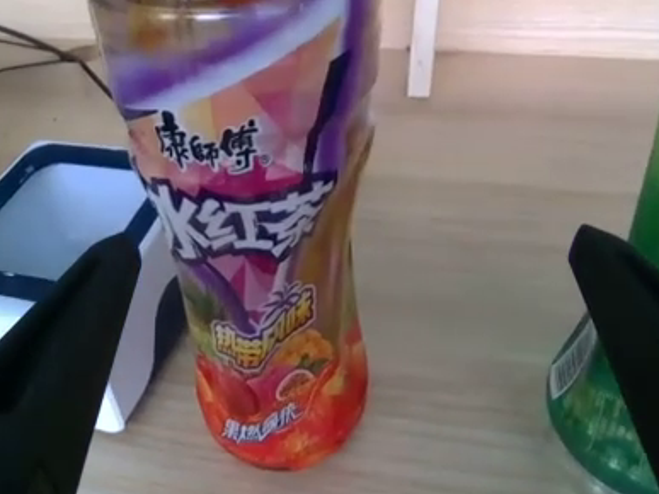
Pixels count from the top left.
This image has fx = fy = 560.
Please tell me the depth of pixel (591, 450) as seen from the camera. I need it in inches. In camera coordinates, pixel (591, 450) has a depth of 7.2 in.
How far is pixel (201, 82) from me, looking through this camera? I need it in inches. The z-distance from the camera to pixel (201, 82) is 4.2 in.
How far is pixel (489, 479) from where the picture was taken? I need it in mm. Pixel (489, 479) appears at a camera distance of 207 mm.
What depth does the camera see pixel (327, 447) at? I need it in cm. In camera coordinates, pixel (327, 447) has a depth of 19.7 cm.
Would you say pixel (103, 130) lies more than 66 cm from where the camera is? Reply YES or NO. NO.
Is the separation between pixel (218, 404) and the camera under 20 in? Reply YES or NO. YES.
